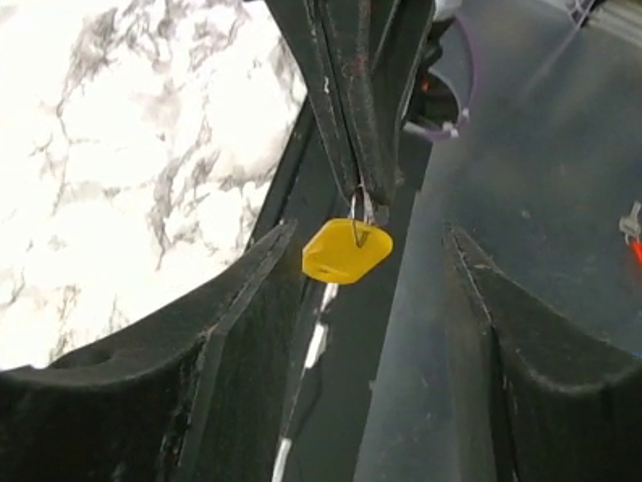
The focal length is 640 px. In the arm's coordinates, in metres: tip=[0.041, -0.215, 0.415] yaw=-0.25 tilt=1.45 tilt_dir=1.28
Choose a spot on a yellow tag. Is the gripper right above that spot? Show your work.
Yellow tag: pixel (348, 249)
Where the gripper would land: (200, 458)
Error right in the image ≈ 0.006 m
Error up in the image ≈ 0.017 m
Image right, in the arm's axes = (cos(yaw), sin(yaw)) = (cos(-0.25), sin(-0.25)) = (0.969, -0.247)
Image up, in the arm's axes = (-sin(yaw), cos(yaw)) = (0.247, 0.969)
Move = error right × image right + error up × image up = 0.006 × (0.969, -0.247) + 0.017 × (0.247, 0.969) = (0.010, 0.015) m
Goal = tip + move = (0.041, -0.215) + (0.010, 0.015) = (0.051, -0.200) m
Length of the move = √(0.010² + 0.015²) = 0.018 m
Lined up (within 0.02 m)? 0.018 < 0.02, so yes
